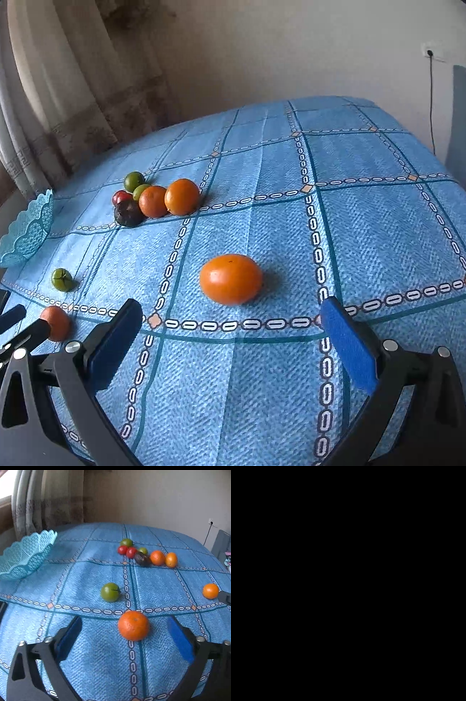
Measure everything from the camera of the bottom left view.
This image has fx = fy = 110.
I'm about to grab the green tomato at column 110, row 592. How wide is it in centimeters? Return JSON.
Answer:
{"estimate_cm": 3.0}
Which is farther away in this picture, the blue patterned tablecloth at column 89, row 580 or the green tomato at column 110, row 592? Return JSON.
Answer:
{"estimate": "blue patterned tablecloth"}
